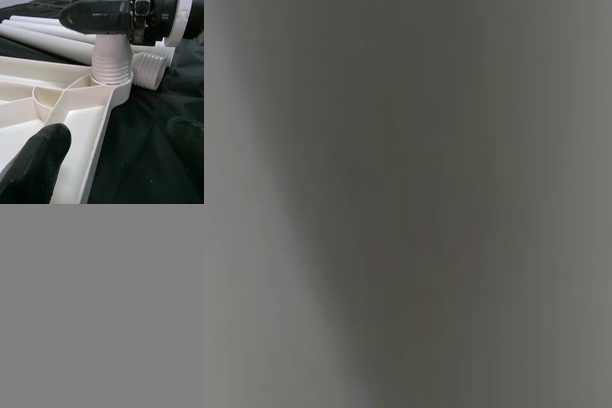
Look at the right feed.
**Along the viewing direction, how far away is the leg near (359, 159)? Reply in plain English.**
In this image, the depth of the leg near (359, 159) is roughly 50 millimetres.

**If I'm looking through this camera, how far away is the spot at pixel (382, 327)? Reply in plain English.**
From where the picture was taken, the spot at pixel (382, 327) is about 55 millimetres away.

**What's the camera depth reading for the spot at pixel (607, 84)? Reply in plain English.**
Seen from the camera, the spot at pixel (607, 84) lies at a depth of 52 millimetres.

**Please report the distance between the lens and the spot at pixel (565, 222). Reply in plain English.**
The distance from the camera to the spot at pixel (565, 222) is 55 millimetres.

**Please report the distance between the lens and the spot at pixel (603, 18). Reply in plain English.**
Judging by eye, the spot at pixel (603, 18) is 50 millimetres from the camera.

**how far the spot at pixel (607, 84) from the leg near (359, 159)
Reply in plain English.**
The 3D distance between the spot at pixel (607, 84) and the leg near (359, 159) comes to 19 millimetres.

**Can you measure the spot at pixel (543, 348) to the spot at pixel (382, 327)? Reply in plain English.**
The distance separating the spot at pixel (543, 348) and the spot at pixel (382, 327) is roughly 14 millimetres.

